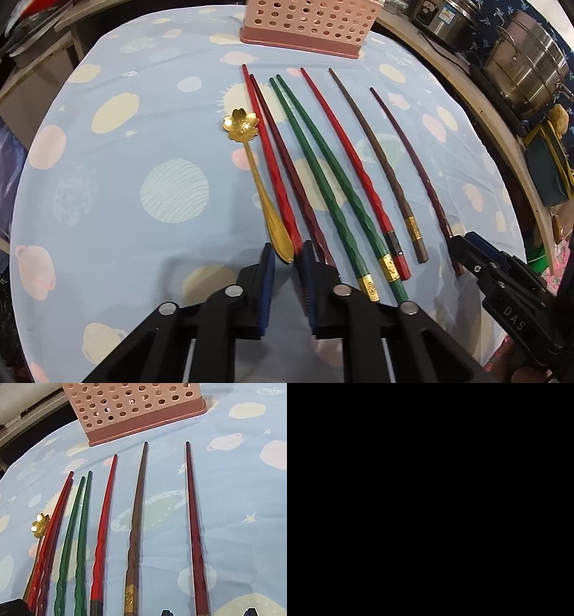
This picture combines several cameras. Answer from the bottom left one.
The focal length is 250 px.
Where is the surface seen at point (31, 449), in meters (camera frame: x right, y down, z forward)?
(-0.280, -0.134, 0.570)

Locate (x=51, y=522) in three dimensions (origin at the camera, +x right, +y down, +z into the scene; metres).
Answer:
(-0.101, 0.020, 0.262)

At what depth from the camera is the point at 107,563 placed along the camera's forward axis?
0.609 feet

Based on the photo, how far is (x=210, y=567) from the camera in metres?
0.148

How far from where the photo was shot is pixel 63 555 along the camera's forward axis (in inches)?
8.42

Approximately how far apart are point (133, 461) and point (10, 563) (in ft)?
0.596

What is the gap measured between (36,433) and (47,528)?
0.529 m

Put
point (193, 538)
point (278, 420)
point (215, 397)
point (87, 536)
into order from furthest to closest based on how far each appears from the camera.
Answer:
point (215, 397) > point (278, 420) > point (87, 536) > point (193, 538)

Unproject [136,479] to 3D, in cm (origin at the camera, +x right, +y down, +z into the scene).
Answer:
(-0.7, -2.0, 25.7)

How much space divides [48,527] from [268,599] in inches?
8.87

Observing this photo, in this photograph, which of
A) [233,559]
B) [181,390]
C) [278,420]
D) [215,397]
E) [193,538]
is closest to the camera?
[233,559]

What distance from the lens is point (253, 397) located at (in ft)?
1.070

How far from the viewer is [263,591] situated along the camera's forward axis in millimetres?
121

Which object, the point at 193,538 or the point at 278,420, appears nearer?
the point at 193,538

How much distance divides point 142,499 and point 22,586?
142mm

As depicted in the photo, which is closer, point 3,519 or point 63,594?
point 63,594

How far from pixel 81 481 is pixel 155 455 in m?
0.094

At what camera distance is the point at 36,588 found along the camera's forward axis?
0.199 metres

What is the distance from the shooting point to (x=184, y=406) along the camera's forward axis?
0.332 meters

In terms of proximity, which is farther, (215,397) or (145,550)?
(215,397)

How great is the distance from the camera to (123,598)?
0.513 feet

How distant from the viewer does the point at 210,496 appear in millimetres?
197

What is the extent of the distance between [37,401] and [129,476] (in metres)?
0.631
